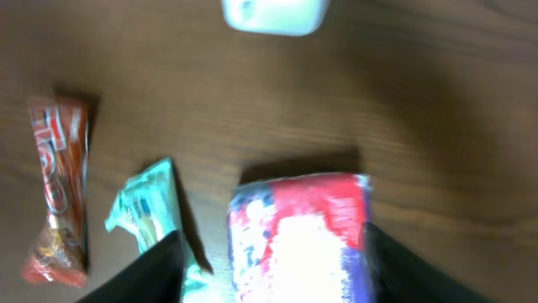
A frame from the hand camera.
Q1. Is the snack packet located at column 59, row 114 right of the gripper or left of it?
A1. Left

Q2. Determine if the end effector, advanced 23cm along its pointing direction, would still be short of the snack packet located at column 59, row 114. (yes/no)
A2. No

Q3. I need to know whether the red-and-purple snack bag located at column 298, row 217 is less than 30cm from the hand's fingertips. (yes/no)
A3. Yes

